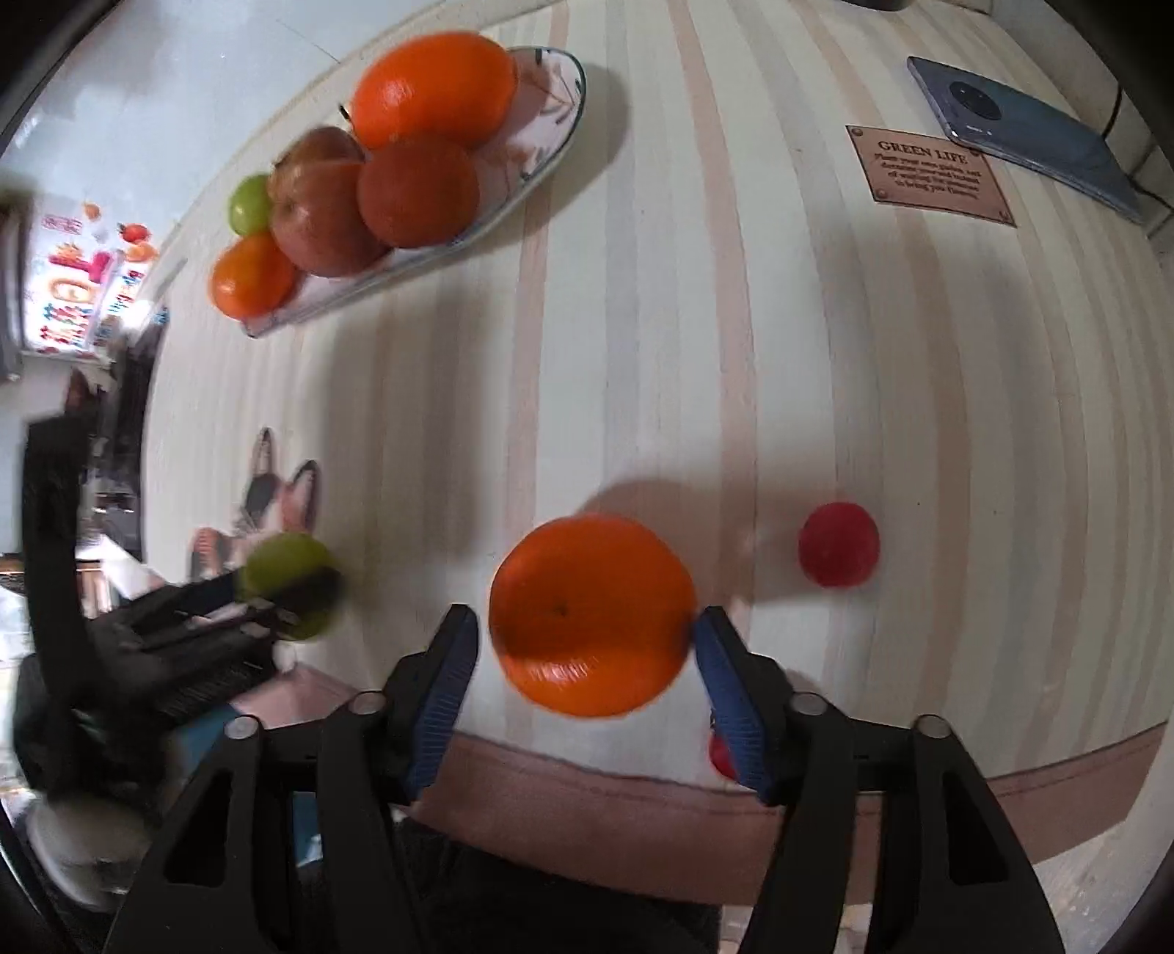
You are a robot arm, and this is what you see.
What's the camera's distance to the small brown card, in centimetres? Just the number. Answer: 11.6
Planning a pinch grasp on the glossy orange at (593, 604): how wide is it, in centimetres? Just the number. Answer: 5.6
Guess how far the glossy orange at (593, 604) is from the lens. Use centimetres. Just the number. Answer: 11.2
